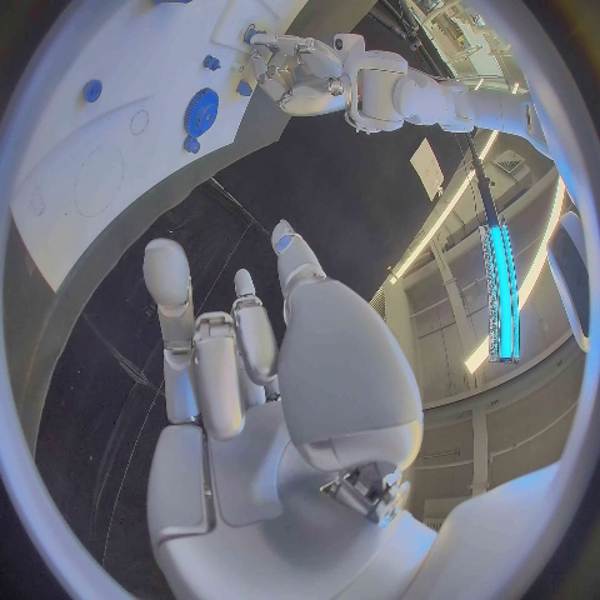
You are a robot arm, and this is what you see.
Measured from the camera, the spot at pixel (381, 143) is 0.782 metres away.
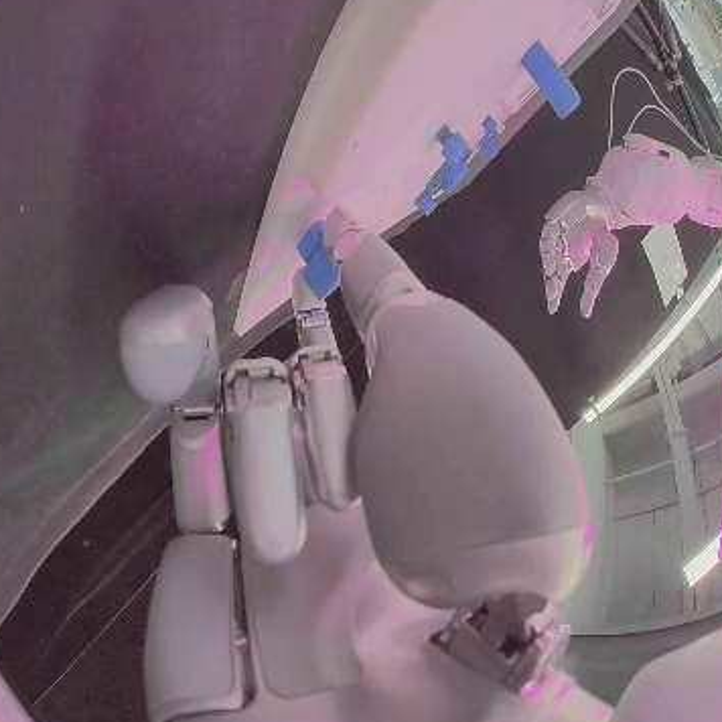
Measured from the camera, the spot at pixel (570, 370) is 0.998 metres away.
